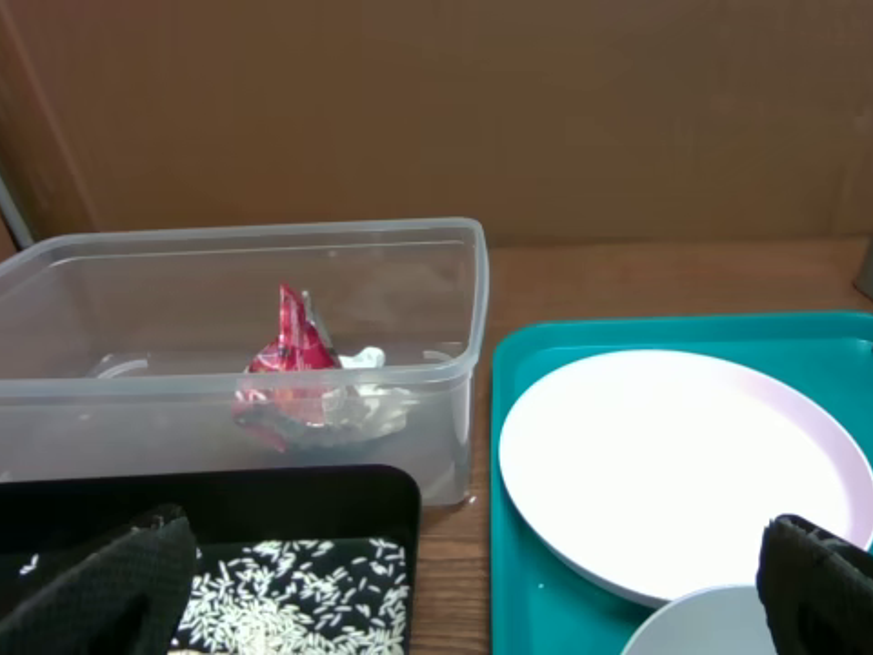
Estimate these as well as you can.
To line up with the white plate at [666, 446], the gripper must shift right.
The fingertips would come level with the white plate at [666, 446] after a forward move of 8.0 inches.
